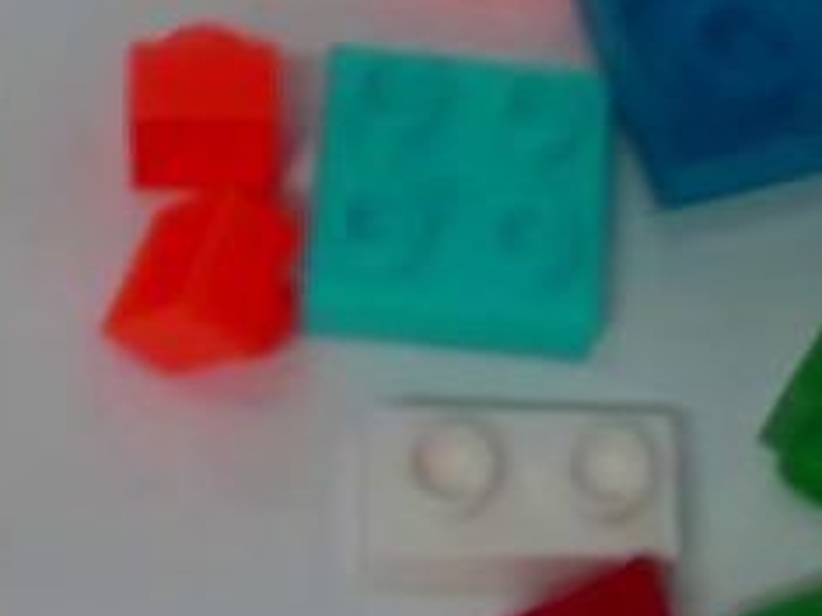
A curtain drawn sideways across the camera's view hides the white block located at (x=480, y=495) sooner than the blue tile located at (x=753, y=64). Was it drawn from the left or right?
left
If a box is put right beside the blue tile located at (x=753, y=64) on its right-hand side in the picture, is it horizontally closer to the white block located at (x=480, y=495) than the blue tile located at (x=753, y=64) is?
no
